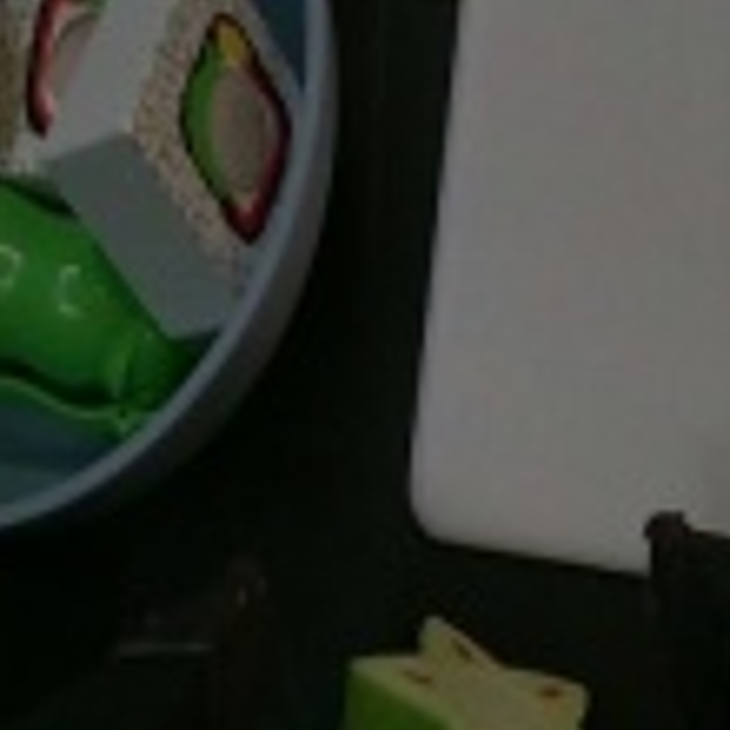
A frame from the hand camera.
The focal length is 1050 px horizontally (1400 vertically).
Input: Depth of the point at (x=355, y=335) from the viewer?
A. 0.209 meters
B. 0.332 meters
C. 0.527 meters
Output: A.
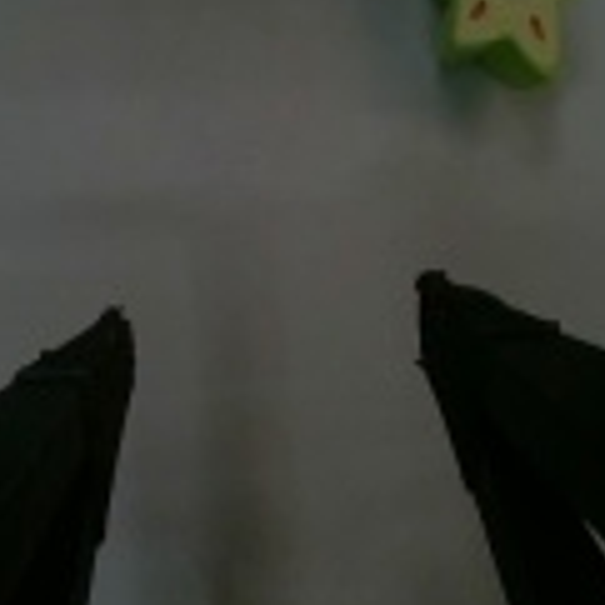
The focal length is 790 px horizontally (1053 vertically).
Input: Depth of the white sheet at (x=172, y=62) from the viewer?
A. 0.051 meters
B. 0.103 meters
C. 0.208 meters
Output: C.
